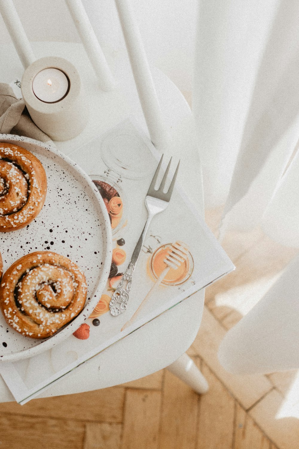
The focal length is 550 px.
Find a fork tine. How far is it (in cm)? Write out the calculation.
Location: (172, 182)
Opposite edges: (167, 200), (179, 159)
Size in pixels = √((179 − 167)² + (200 − 159)²) = 43 px
True size ≈ 4.7 cm
Distance = focal length × true size ÷ size in pixels = 550 × 4.7 ÷ 43 = 60.1 cm
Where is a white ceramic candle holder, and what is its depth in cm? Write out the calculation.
Location: (60, 109)
Opposite edges: (40, 59), (71, 138)
Size in pixels = √((71 − 40)² + (138 − 59)²) = 85 px
True size ≈ 9.0 cm
Distance = focal length × true size ÷ size in pixels = 550 × 9.0 ÷ 85 = 58.2 cm
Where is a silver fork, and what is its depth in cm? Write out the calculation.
Location: (153, 208)
Opposite edges: (114, 316), (170, 158)
Size in pixels = √((170 − 114)² + (316 − 158)²) = 168 px
True size ≈ 18.0 cm
Distance = focal length × true size ÷ size in pixels = 550 × 18.0 ÷ 168 = 58.9 cm
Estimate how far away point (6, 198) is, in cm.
56.8
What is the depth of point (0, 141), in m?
0.593
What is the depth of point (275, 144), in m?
0.586
